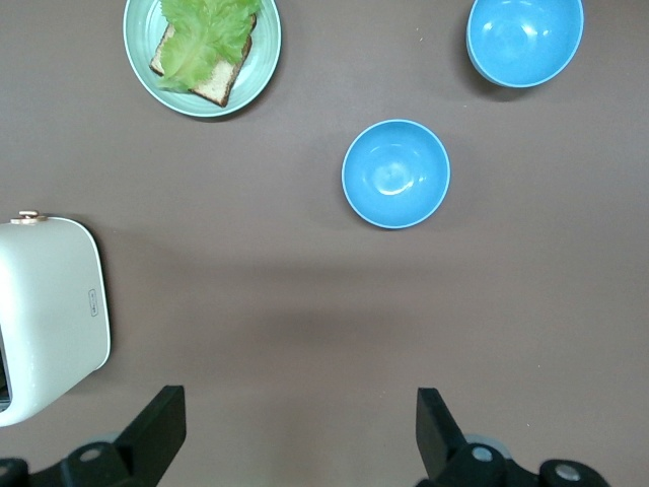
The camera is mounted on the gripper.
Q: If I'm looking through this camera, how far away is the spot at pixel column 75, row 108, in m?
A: 0.53 m from the camera.
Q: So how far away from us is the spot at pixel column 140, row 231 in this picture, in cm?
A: 56 cm, roughly.
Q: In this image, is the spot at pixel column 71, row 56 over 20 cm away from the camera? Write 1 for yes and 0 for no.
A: 1
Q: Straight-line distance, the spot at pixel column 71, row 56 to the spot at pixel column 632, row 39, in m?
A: It comes to 0.73 m.
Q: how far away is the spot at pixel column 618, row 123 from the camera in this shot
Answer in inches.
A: The spot at pixel column 618, row 123 sits about 20 in away.
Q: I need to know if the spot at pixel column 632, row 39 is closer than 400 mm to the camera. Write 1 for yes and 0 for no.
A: 0
